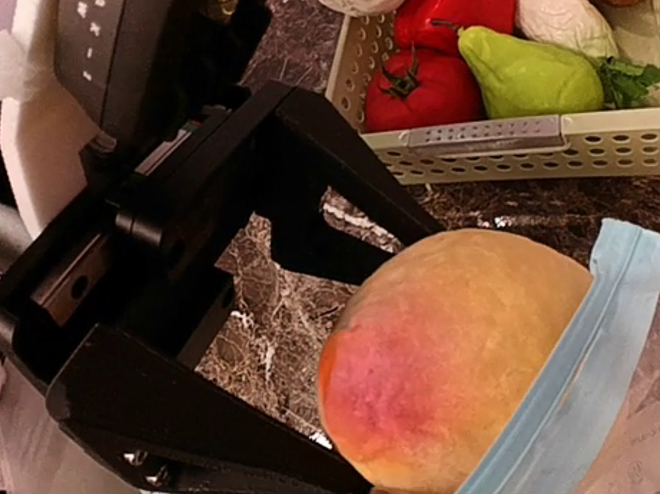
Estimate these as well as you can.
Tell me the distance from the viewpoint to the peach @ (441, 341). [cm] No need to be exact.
It's about 9 centimeters away.

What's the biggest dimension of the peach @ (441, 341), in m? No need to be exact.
Somewhere around 0.06 meters.

